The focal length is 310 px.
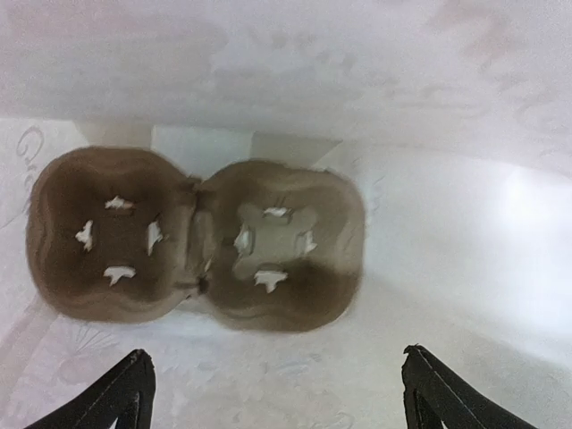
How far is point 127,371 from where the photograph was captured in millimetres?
77

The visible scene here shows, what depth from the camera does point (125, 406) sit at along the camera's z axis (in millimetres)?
73

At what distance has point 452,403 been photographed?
0.198 ft

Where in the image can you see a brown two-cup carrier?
(197, 237)

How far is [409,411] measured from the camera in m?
0.083

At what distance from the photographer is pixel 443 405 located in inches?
2.52

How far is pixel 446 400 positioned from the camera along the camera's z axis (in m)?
0.063

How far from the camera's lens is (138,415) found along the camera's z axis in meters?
0.078

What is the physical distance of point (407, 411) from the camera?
0.277ft
